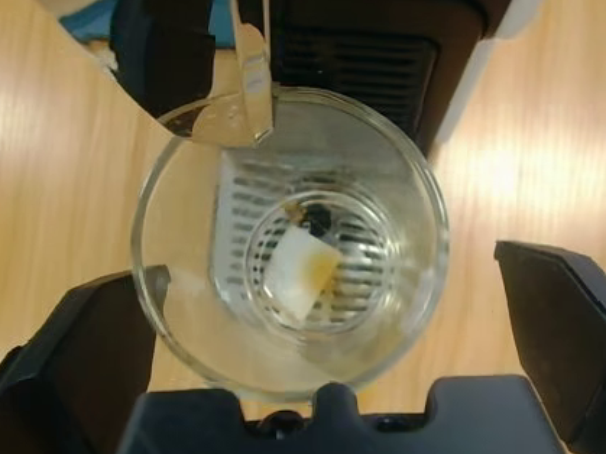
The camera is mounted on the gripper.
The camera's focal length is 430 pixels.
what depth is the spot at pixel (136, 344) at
0.100 m

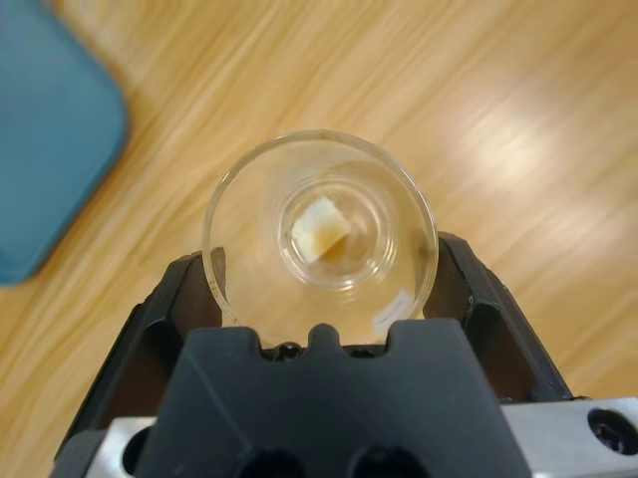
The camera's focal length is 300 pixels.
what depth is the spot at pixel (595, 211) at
0.152 m

